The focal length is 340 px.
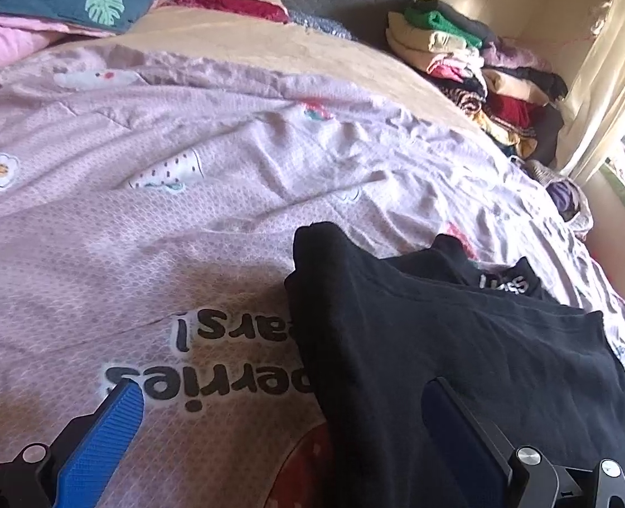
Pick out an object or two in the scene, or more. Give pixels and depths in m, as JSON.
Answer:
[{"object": "bedsheet", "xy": [68, 269], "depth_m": 0.152}, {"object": "red patterned cloth", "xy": [235, 3], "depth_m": 1.116}]

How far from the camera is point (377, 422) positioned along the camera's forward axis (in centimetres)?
12.0

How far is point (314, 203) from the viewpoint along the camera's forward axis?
27.3 centimetres

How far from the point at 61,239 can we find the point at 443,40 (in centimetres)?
165.8

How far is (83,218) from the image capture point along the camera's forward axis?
0.176 metres

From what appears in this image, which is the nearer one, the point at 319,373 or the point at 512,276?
the point at 319,373

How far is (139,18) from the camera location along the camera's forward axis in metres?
0.658

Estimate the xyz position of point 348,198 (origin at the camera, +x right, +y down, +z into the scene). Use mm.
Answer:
(30, -47, 288)

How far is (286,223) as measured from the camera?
0.248 meters

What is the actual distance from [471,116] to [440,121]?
0.825m

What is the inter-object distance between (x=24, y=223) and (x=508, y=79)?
1.893 metres

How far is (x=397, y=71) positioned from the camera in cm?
112.3

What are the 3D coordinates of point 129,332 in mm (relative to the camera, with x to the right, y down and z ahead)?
(-89, 37, 147)

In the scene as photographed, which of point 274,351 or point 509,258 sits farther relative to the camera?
point 509,258

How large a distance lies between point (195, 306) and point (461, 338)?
165 millimetres

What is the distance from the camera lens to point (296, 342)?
181 millimetres

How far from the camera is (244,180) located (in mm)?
264

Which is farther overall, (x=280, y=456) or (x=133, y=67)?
(x=133, y=67)
